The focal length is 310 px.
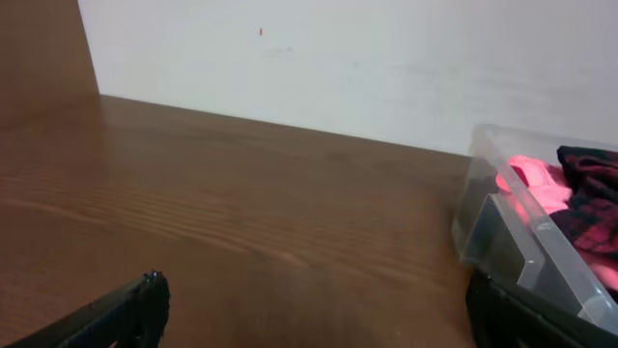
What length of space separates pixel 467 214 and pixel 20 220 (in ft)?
1.57

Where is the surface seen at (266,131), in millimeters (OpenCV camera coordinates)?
(-83, -81, 592)

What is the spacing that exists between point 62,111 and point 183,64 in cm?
23.5

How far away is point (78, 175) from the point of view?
408 mm

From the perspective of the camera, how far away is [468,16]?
49.7cm

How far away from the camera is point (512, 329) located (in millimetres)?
78

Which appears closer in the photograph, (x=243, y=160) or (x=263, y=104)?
(x=243, y=160)

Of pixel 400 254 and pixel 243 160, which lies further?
pixel 243 160

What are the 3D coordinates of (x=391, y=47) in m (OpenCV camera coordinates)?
(0.138, -0.218, 0.535)

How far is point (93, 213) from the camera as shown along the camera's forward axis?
351mm

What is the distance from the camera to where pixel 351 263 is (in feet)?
1.08

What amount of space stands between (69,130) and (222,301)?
440 millimetres

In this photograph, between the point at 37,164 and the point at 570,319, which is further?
the point at 37,164

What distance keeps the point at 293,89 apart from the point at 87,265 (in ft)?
1.41

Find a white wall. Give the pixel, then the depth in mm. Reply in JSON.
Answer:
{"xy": [367, 58], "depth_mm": 549}

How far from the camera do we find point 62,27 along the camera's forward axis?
0.56 meters

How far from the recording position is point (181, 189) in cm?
40.7

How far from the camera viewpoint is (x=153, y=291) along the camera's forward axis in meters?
0.09
